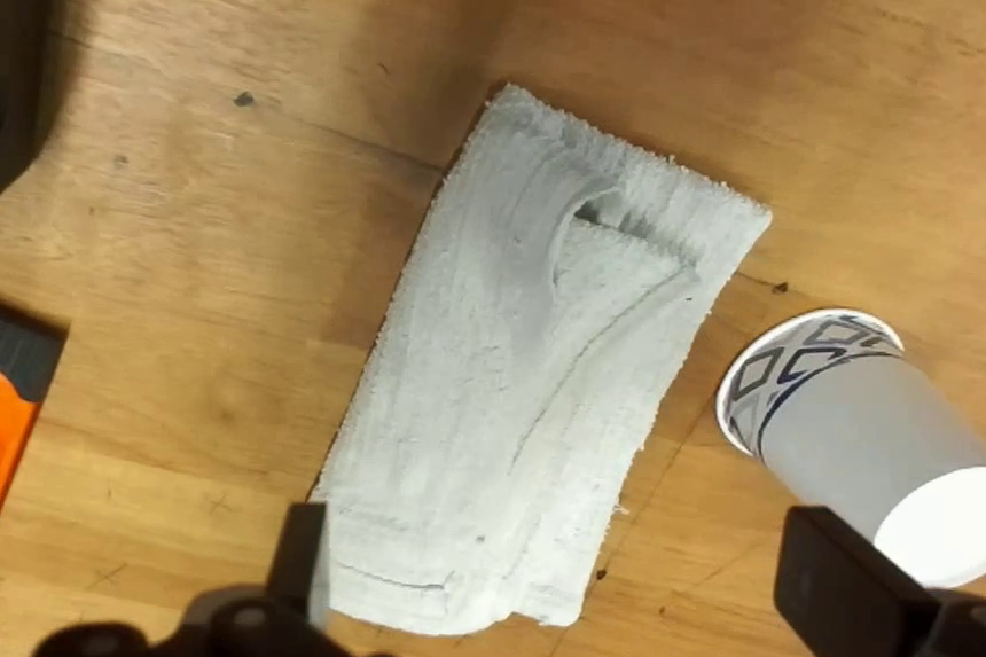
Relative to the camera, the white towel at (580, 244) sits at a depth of 275 mm.
